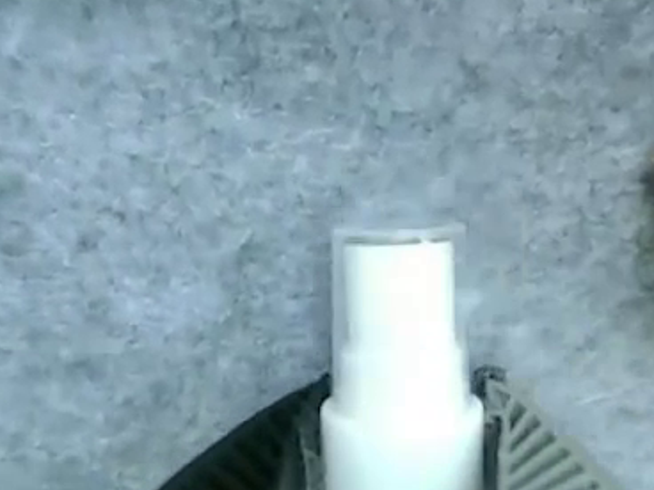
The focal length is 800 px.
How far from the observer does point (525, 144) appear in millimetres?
112

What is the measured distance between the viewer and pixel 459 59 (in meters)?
0.109

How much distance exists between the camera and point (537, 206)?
0.114m

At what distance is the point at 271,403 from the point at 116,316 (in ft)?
0.085

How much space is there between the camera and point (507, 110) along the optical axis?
0.111m

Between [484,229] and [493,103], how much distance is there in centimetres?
1.8

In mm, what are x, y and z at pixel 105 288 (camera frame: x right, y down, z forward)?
(-31, 6, 116)

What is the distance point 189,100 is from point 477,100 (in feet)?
0.128

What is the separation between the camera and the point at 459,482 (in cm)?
10.7

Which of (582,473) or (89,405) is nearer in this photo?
(582,473)

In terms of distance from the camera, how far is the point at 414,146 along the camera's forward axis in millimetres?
112

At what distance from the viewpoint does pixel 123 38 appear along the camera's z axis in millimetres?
108

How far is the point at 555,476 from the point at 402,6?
64mm

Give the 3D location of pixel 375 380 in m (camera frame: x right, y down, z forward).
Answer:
(0.006, 0.018, 0.105)

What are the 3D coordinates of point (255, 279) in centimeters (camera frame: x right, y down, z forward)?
(-1.0, 0.5, 11.6)

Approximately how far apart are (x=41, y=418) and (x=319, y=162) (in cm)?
5.6

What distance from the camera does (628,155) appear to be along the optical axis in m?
0.112

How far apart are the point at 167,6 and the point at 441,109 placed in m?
0.038

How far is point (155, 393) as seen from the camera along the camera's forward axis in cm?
12.0
